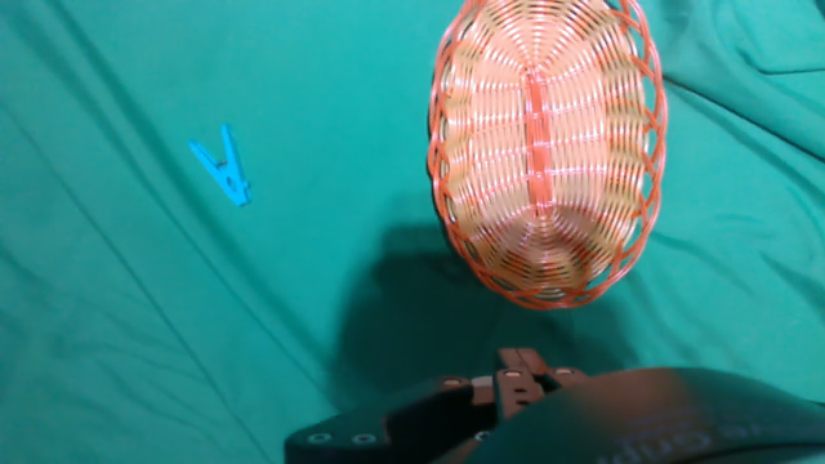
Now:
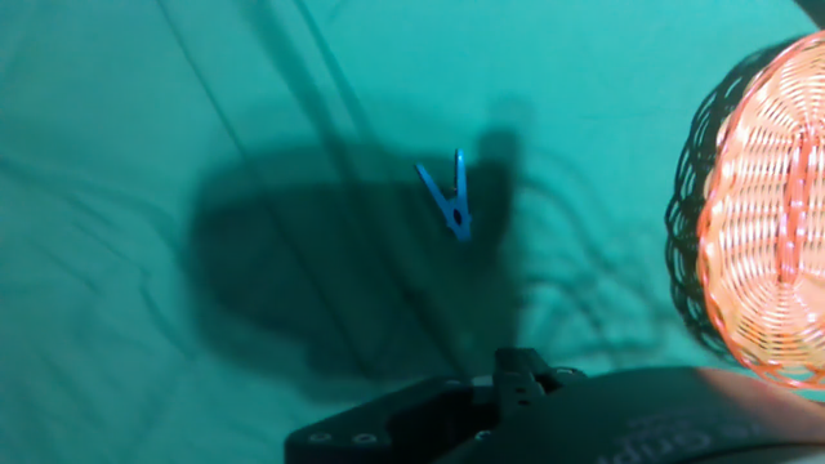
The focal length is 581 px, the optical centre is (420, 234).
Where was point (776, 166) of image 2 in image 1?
[511, 109]
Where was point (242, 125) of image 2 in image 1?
[31, 121]
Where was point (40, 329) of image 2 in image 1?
out of view
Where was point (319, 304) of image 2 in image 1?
[124, 279]
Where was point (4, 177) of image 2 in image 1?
out of view
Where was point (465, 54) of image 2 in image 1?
[217, 37]
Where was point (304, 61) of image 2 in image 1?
[75, 58]
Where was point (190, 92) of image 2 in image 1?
out of view
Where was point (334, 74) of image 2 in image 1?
[103, 66]
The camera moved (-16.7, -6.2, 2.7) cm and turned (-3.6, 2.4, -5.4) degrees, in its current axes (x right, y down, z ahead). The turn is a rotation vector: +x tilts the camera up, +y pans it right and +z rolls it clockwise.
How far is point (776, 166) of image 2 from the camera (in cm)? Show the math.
Same point in image 1: (511, 109)
Lens distortion: small
With the camera's turn undone = (511, 109) rotated by (3.6, -2.4, 5.4) degrees = (501, 79)
Disparity in x = 501 − 776 = -275 px
Pixels from centre = 501 − 420 = 81 px
Depth = (focal length × move right − pixels from centre × move ahead) / disparity = (581 × (-16.7) − 81 × 2.7) / (-275) = (-9702.7 − 218.7) / (-275) = -9921.4 / (-275) = 36.1 cm
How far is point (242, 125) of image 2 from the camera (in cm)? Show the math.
Same point in image 1: (31, 121)
Lens distortion: small
With the camera's turn undone = (31, 121) rotated by (3.6, -2.4, 5.4) degrees = (3, 39)
Disparity in x = 3 − 242 = -239 px
Pixels from centre = 3 − 420 = -417 px
Depth = (focal length × move right − pixels from centre × move ahead) / disparity = (581 × (-16.7) − (-417) × 2.7) / (-239) = (-9702.7 − (-1125.9)) / (-239) = -8576.8 / (-239) = 35.9 cm
